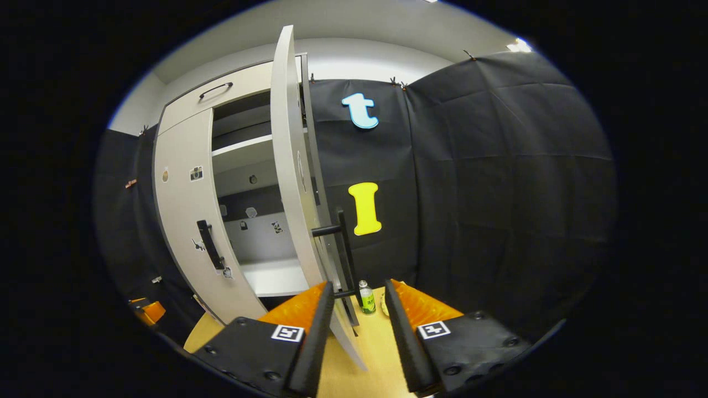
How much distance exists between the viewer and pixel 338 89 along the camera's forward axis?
0.929 metres

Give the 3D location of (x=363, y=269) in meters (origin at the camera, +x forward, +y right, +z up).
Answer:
(1.036, 0.054, -0.470)

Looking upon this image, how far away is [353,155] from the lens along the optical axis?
97.7cm

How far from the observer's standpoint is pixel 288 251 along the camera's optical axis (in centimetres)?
68.3

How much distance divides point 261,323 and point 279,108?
18.1cm

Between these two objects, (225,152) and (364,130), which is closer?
(225,152)

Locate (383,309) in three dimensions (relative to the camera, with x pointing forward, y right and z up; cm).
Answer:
(62.0, 12.1, -51.1)

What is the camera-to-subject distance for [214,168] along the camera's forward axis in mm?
485

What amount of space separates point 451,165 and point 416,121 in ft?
1.442

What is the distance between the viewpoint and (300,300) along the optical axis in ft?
0.339

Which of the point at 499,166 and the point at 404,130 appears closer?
the point at 499,166

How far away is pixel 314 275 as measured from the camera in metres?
0.151

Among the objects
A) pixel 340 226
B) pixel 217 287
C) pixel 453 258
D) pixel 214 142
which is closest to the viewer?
pixel 340 226

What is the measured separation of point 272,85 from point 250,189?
60.9 centimetres

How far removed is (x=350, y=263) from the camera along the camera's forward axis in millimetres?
181

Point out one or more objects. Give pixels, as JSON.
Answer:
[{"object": "small green-labelled bottle", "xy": [365, 298]}]

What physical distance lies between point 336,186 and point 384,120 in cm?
58.6

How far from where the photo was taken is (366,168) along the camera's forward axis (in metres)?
1.002
